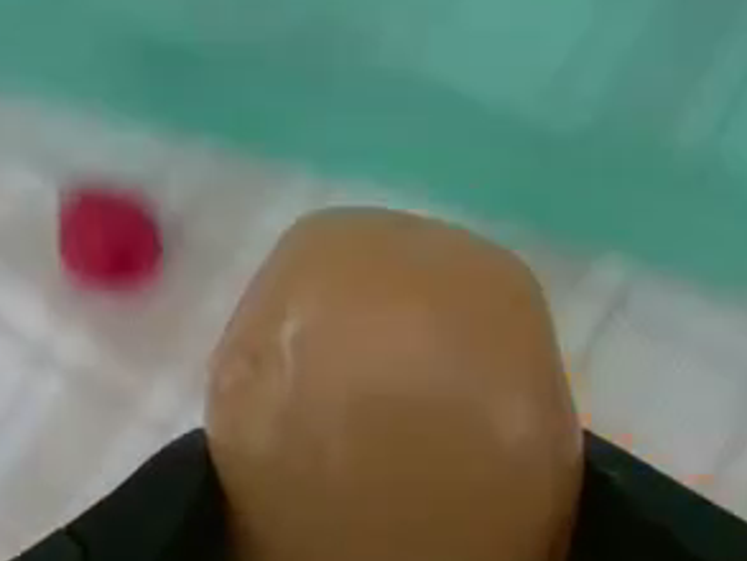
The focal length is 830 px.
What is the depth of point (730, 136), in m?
0.19
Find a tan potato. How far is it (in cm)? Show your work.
Pixel: (393, 422)
Edge pixels: (223, 485), (579, 433)
Apparent span = sqrt((579 - 223)^2 + (485 - 433)^2) = 360 px
Actual span: about 3.9 cm
Depth = focal length * actual span / apparent span = 830 * 3.9 / 360 = 9.0 cm
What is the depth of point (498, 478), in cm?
8.5
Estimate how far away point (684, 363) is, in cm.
17.9
